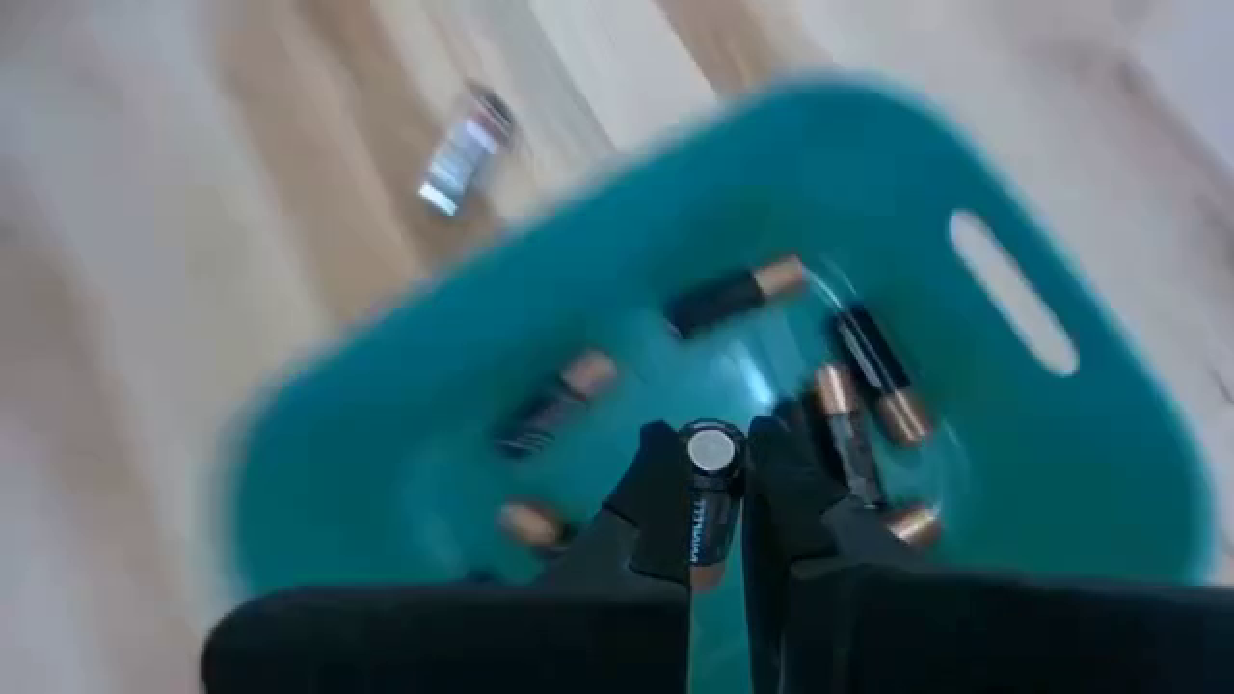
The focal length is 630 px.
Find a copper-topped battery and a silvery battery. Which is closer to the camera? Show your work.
Copper-topped battery: at (743, 290), depth ~ 21.3 cm
Silvery battery: at (477, 135), depth ~ 24.3 cm
Depths: 21.3 < 24.3
Answer: copper-topped battery
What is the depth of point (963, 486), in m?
0.198
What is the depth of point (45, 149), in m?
0.274
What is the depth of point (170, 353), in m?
0.250
